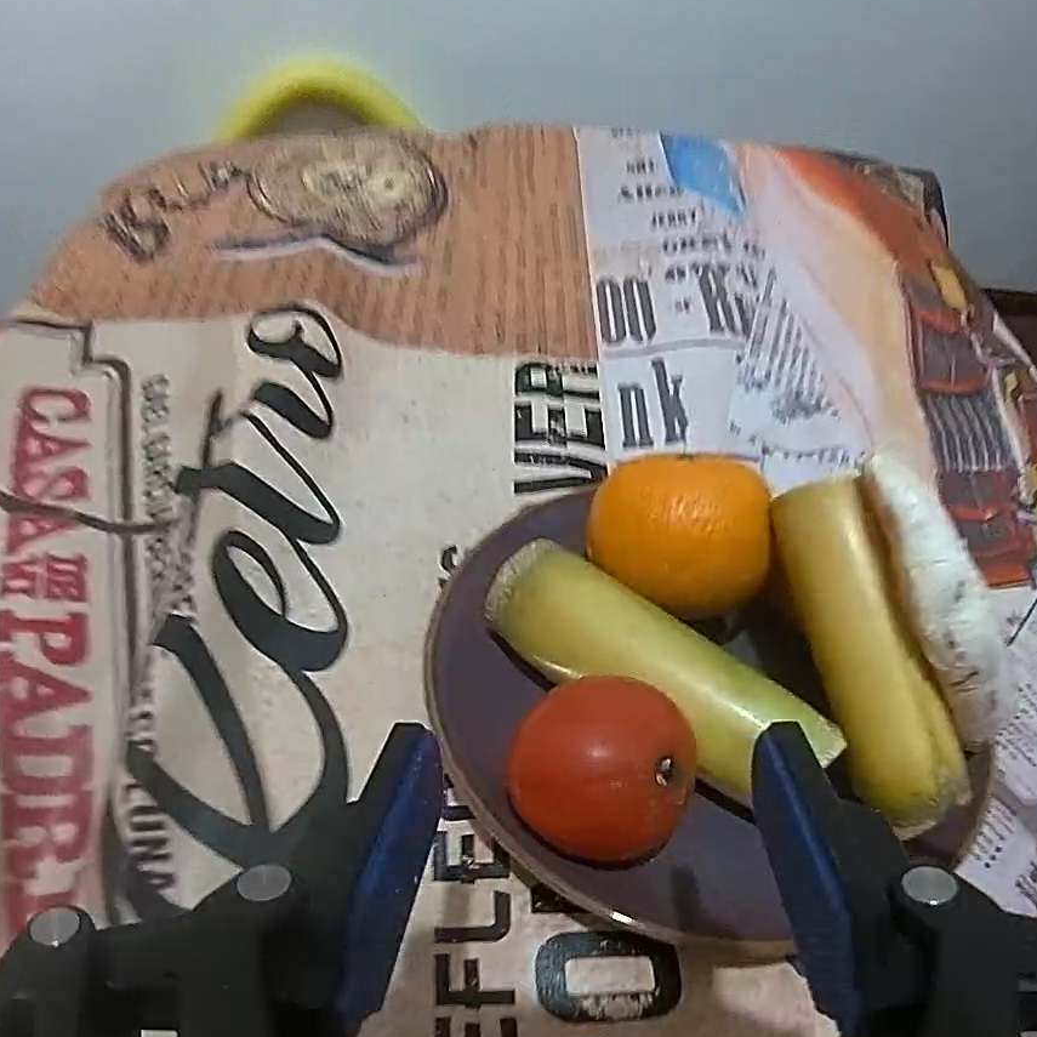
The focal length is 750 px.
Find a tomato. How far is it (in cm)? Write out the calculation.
Position in the image: (602, 756)
Opposite edges: (564, 852), (638, 682)
Span in the image = √((638 - 564)² + (852 - 682)²) = 185 px
Actual span ≈ 4.6 cm
Depth = focal length × actual span / span in the image = 750 × 4.6 / 185 = 18.6 cm
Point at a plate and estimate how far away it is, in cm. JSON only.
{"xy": [704, 888], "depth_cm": 18.8}
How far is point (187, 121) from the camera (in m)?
0.91
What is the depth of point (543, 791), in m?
0.17
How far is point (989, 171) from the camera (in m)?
1.39
